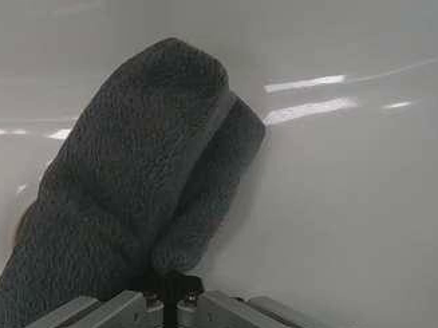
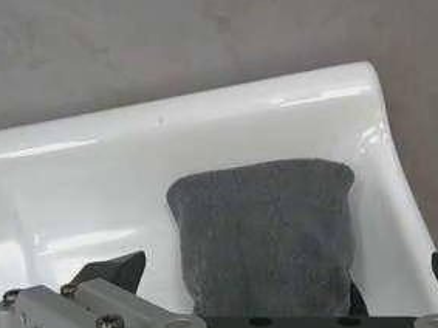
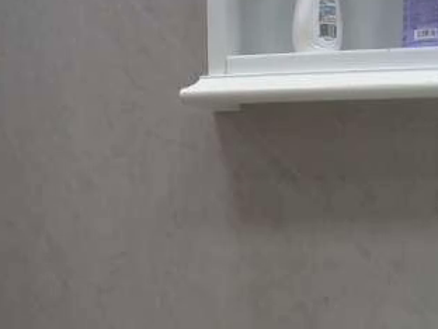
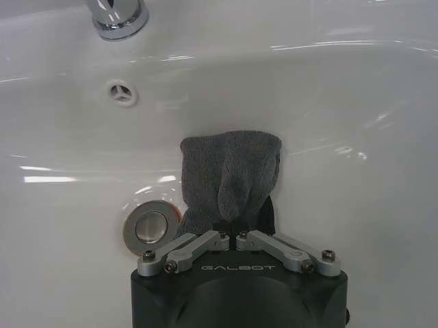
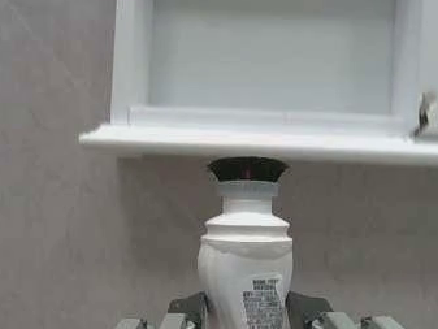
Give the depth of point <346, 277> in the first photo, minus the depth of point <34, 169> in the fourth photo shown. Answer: -4cm
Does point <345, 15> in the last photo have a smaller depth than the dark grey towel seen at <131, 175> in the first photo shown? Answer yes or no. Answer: no
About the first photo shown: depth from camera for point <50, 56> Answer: 23cm
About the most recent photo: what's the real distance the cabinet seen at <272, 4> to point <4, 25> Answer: 30cm
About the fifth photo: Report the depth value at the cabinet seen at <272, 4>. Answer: 56cm
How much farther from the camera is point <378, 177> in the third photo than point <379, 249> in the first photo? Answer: 34cm
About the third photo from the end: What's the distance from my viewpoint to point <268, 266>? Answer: 60cm
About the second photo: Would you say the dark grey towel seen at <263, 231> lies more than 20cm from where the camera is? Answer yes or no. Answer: yes
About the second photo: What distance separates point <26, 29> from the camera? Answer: 30cm
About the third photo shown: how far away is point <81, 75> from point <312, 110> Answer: 26cm
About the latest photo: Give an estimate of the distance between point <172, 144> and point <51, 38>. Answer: 24cm
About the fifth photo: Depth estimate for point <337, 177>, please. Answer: 54cm
